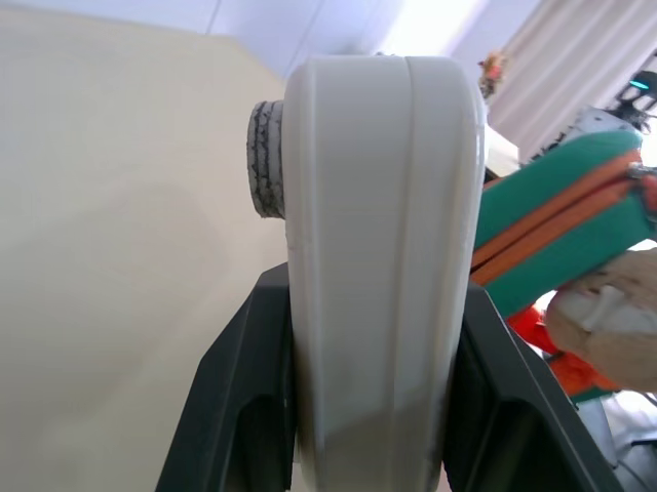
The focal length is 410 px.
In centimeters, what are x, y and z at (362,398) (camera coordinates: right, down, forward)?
(0.6, 2.4, 6.4)

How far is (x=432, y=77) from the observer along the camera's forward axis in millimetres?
62

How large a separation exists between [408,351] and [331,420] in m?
0.018

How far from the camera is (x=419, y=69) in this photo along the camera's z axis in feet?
0.206

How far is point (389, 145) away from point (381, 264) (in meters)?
0.018

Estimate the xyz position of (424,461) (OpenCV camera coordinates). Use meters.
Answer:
(0.017, 0.037, 0.069)

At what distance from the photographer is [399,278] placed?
6.1 centimetres

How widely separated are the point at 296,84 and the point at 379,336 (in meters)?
0.041

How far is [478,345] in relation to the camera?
0.062 metres

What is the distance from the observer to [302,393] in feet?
0.217

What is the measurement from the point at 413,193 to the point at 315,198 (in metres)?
0.014

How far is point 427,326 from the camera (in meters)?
0.061

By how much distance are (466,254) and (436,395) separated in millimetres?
23

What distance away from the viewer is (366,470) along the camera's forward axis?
7.0 cm

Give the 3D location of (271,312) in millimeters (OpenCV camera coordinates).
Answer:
(-10, 11, 69)

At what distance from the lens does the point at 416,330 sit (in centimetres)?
6.2

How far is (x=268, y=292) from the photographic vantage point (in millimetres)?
74
